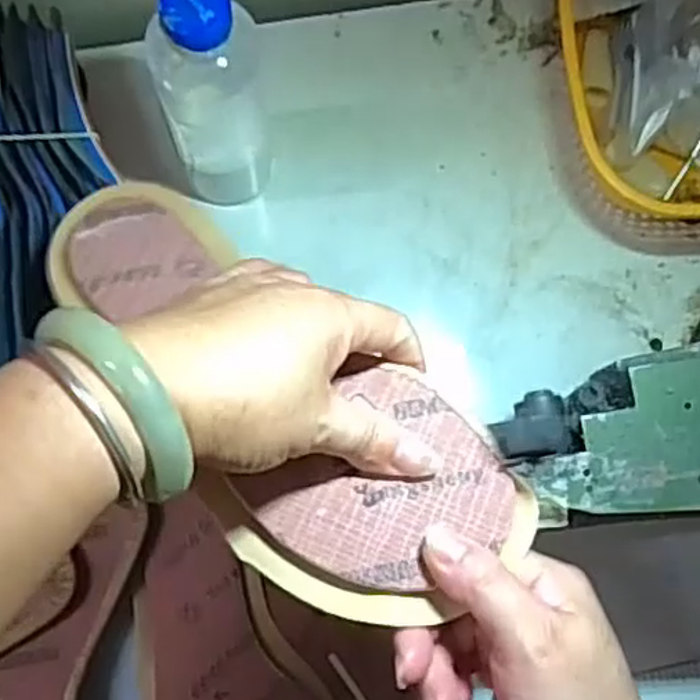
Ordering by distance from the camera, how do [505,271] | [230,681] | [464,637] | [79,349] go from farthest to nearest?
[505,271]
[230,681]
[464,637]
[79,349]

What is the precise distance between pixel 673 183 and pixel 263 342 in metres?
0.38

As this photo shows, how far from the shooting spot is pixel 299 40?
0.58 m

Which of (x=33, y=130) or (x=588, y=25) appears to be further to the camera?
(x=588, y=25)

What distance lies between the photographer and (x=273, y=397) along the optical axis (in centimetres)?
28.7

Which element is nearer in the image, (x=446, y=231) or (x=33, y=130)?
(x=33, y=130)

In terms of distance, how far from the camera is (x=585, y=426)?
361 mm

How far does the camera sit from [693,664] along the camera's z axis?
51.6cm

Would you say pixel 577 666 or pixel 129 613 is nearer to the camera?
pixel 577 666

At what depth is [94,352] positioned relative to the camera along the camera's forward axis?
0.852 ft

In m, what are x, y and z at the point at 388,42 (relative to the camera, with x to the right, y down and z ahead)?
(0.026, -0.201, 0.592)

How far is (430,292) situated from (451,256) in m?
0.03

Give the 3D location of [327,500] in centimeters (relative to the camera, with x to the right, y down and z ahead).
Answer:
(-0.9, 6.0, 33.9)

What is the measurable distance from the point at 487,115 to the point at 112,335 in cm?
38.9

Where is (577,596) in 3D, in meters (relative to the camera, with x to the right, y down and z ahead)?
(0.089, 0.096, 0.321)

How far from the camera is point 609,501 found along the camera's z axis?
35.4 centimetres

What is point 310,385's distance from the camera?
299mm

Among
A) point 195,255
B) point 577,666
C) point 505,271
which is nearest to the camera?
point 577,666

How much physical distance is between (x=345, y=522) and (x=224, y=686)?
203 millimetres

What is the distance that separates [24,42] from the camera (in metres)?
0.52

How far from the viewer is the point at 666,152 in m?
0.57

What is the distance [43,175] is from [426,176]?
0.24 m

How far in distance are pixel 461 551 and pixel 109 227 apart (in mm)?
223
